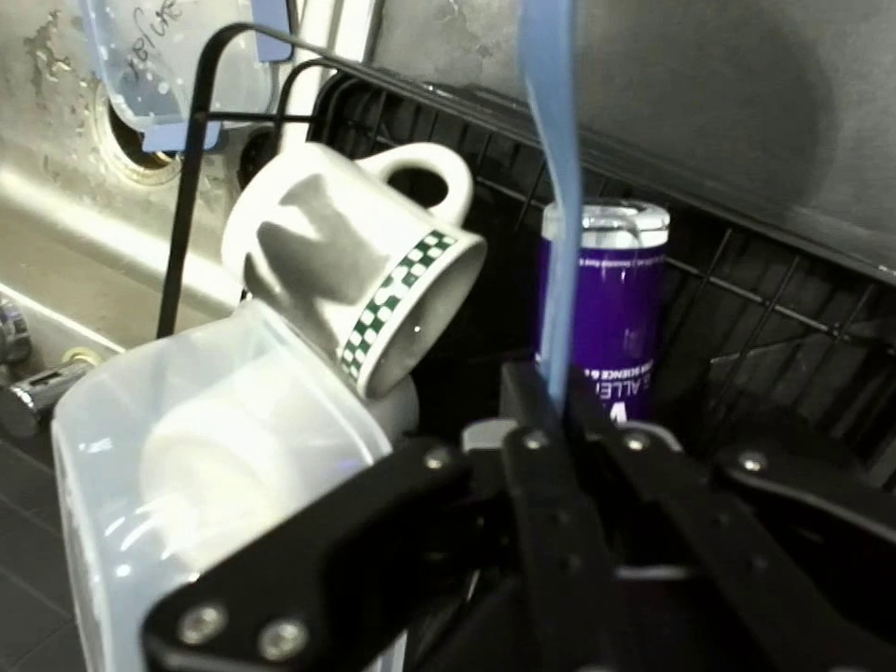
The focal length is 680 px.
For the drying rack near [807, 357] to come early in a sideways sweep across the picture, which side should the sweep start on, right or left? Right
To push the white mug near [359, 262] toward the purple bottle near [624, 225], should I put my hand on the left or right side of the white mug, as seen from the camera? Left
Suppose a toss meant for the white mug hit the purple bottle near [624, 225] instead. Did it go wide to the right or left of the target, as seen by the camera? Right
